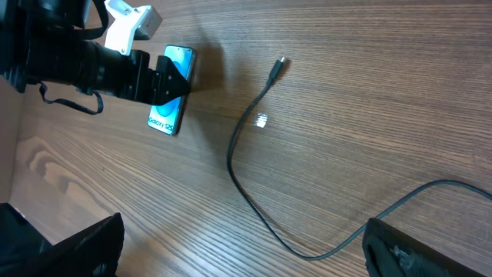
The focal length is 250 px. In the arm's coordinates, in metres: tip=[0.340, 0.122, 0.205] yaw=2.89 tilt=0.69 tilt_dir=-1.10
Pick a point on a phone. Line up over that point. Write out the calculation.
Phone: at (166, 114)
Where the gripper would land: (334, 180)
Offset right in the picture ≈ -0.264 m
Offset up in the picture ≈ 0.094 m
Picture right, in the arm's axes = (cos(yaw), sin(yaw)) = (cos(2.89), sin(2.89)) = (-0.969, 0.249)
Picture up, in the arm's axes = (-sin(yaw), cos(yaw)) = (-0.249, -0.969)
Move = offset right × picture right + offset up × picture up = -0.264 × (-0.969, 0.249) + 0.094 × (-0.249, -0.969) = (0.232, -0.157) m
Target = tip + move = (0.340, 0.122) + (0.232, -0.157) = (0.572, -0.035) m
Distance to move = √(0.232² + (-0.157)²) = 0.280 m
Lined up to begin with (within 0.02 m)? 0.280 ≥ 0.02, so no
